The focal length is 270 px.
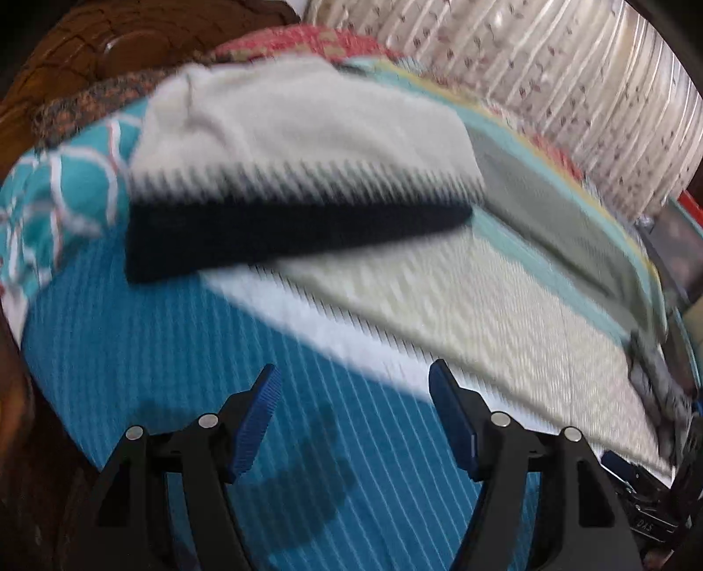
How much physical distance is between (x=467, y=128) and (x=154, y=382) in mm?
661

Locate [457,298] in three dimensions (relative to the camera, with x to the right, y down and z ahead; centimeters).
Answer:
(11.9, 0.0, 28.9)

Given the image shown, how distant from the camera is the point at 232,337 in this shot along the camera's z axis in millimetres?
197

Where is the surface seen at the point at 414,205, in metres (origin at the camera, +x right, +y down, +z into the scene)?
(0.075, -0.110, 0.303)

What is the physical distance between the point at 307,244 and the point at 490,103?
2.169 feet

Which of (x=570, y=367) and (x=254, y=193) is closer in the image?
(x=254, y=193)

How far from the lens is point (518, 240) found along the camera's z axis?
44.9cm

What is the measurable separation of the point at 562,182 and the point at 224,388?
747 mm

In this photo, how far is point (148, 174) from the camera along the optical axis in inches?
6.21

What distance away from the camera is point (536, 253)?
1.474ft

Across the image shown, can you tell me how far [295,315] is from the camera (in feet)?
0.743

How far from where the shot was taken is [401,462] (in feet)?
0.548

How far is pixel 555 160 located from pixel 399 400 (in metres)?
0.715

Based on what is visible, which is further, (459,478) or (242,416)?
(459,478)

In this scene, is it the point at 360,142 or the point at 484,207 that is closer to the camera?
the point at 360,142

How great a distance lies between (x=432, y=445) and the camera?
180mm

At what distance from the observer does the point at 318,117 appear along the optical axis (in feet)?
0.767

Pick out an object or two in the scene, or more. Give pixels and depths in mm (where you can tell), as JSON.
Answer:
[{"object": "teal patterned pillow", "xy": [57, 193]}, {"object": "folded cream-and-navy fleece garment", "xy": [299, 167], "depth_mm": 220}, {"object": "pleated curtain", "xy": [571, 88]}]
